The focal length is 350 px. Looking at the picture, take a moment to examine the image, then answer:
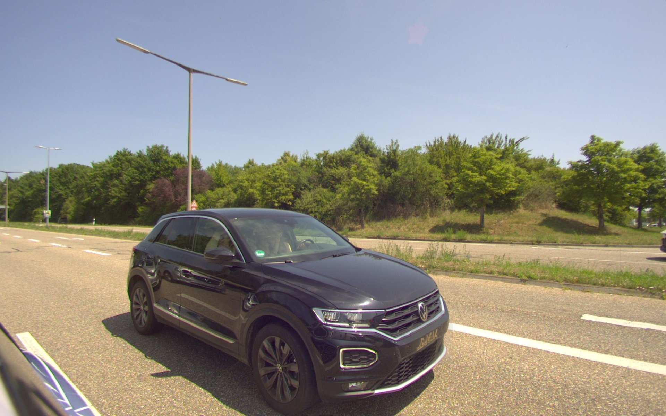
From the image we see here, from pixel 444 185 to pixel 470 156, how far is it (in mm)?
4153

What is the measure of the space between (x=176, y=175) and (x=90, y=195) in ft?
102

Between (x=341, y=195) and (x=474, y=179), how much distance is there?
10.3 m

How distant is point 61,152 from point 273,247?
152 ft

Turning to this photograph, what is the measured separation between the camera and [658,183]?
2930 centimetres

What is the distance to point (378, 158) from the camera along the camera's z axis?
3956 cm

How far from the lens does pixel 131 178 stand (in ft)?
180

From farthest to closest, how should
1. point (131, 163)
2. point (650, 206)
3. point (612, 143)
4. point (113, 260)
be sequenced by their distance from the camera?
point (131, 163) > point (650, 206) > point (612, 143) > point (113, 260)

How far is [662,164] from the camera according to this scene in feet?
99.2

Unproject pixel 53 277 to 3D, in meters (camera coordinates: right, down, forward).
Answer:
(-6.80, 1.69, 8.59)

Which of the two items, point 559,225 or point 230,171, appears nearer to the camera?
point 559,225

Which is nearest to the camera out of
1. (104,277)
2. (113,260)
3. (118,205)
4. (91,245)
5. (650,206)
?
(104,277)

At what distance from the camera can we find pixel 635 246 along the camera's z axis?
15869mm

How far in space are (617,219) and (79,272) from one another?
46638 mm

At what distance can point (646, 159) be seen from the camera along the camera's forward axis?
1217 inches

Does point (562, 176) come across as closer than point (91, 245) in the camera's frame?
No

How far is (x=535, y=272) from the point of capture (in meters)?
7.17

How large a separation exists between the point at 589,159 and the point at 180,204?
149ft

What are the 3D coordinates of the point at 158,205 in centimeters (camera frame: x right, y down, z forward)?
(-2724, -18, 5572)

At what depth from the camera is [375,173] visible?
97.6 ft

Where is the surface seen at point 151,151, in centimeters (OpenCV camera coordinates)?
(-3011, -916, 5895)

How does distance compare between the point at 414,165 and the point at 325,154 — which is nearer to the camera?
the point at 414,165

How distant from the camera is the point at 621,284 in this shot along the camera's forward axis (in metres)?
6.25
